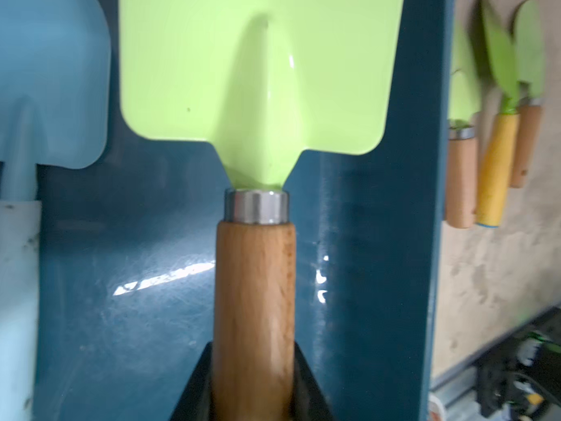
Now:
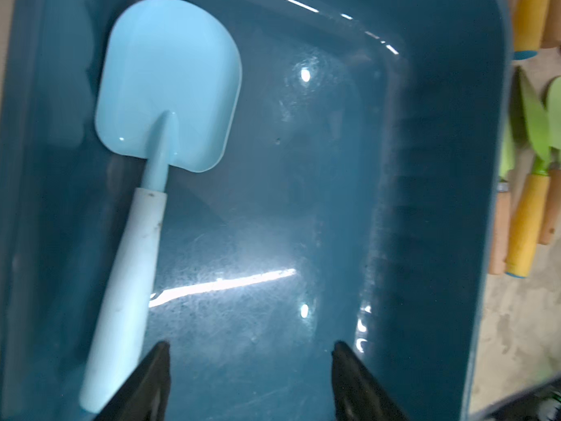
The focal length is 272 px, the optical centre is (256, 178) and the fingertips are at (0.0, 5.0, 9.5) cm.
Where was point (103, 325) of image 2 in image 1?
out of view
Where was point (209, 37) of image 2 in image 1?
out of view
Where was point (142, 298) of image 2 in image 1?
[18, 333]
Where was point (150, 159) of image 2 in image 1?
[7, 162]
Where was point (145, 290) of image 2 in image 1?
[21, 322]
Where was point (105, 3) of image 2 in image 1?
out of view
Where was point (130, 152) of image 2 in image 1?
out of view
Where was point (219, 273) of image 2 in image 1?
[134, 281]
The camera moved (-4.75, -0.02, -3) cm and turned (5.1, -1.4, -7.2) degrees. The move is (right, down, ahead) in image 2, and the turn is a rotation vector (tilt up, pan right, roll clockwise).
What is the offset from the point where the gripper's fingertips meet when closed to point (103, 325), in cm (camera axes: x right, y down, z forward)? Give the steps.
Match in image 1: out of view, so can't triangulate
Estimated depth ≈ 12.9 cm
Right of the camera ≈ -7.2 cm
Down from the camera ≈ 6.6 cm
Offset = (right, down, depth) − fingertips = (-7.2, 6.6, 12.9) − (0.0, 5.0, 9.5) = (-7.2, 1.6, 3.4) cm
Between the fingers? no
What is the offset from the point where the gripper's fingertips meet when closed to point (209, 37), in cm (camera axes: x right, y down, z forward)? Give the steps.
Match in image 1: out of view, so can't triangulate
Estimated depth ≈ 15.6 cm
Right of the camera ≈ -2.7 cm
Down from the camera ≈ -7.6 cm
Offset = (right, down, depth) − fingertips = (-2.7, -7.6, 15.6) − (0.0, 5.0, 9.5) = (-2.7, -12.6, 6.1) cm
Between the fingers? no
